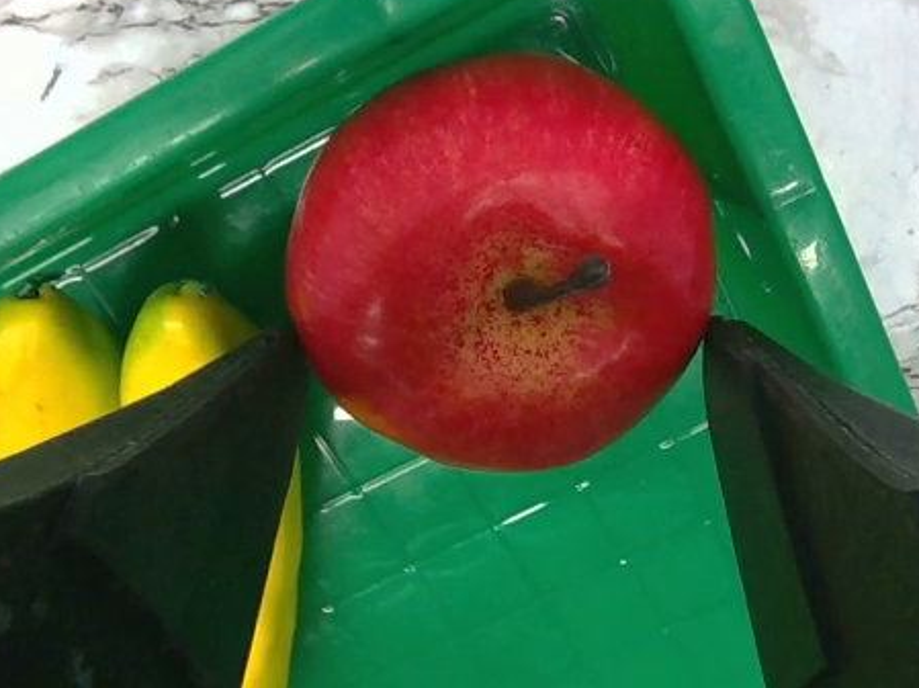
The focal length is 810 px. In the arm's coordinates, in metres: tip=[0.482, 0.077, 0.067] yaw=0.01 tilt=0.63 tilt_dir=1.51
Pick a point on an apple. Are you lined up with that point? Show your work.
Apple: pixel (500, 273)
Spot straight below the gripper: (509, 342)
Error right in the image ≈ -0.001 m
Error up in the image ≈ 0.019 m
Image right, in the arm's axes = (cos(yaw), sin(yaw)) = (cos(0.01), sin(0.01)) = (1.000, 0.010)
Image up, in the arm's axes = (-sin(yaw), cos(yaw)) = (-0.010, 1.000)
Move = error right · image right + error up · image up = -0.001 · (1.000, 0.010) + 0.019 · (-0.010, 1.000) = (-0.001, 0.019) m
Target = tip + move = (0.482, 0.077) + (-0.001, 0.019) = (0.481, 0.096) m
Distance to move = √((-0.001)² + 0.019²) = 0.019 m
Lined up (within 0.02 m)? 0.019 < 0.02, so yes
